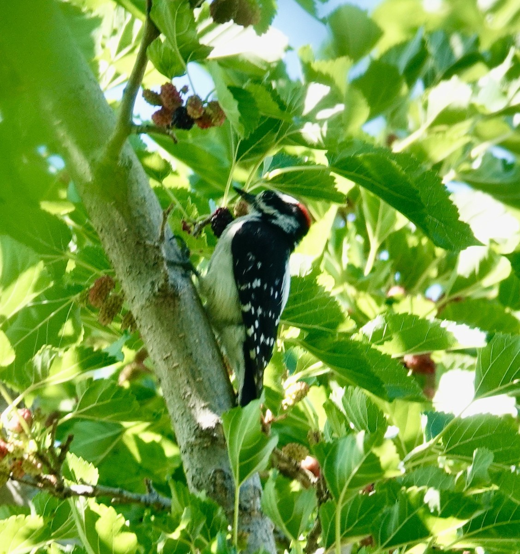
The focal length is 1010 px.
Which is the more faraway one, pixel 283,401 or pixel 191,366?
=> Pixel 283,401
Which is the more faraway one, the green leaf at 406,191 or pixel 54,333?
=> Pixel 54,333
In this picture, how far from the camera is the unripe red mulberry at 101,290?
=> 24.8 inches
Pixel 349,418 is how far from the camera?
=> 23.3 inches
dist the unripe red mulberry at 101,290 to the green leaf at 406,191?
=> 7.8 inches
